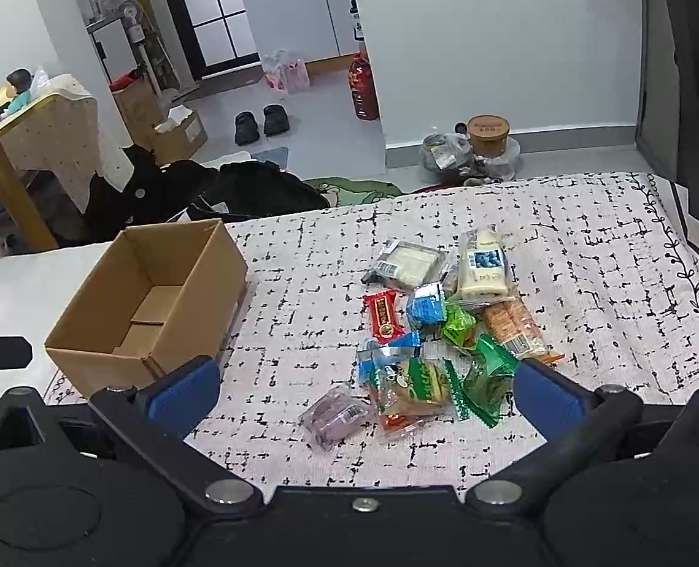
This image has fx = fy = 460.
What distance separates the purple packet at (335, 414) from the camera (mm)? 373
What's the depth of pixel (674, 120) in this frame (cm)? 105.4
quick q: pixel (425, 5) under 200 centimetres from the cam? Yes
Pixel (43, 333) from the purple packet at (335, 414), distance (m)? 0.506
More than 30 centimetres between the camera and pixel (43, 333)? Yes
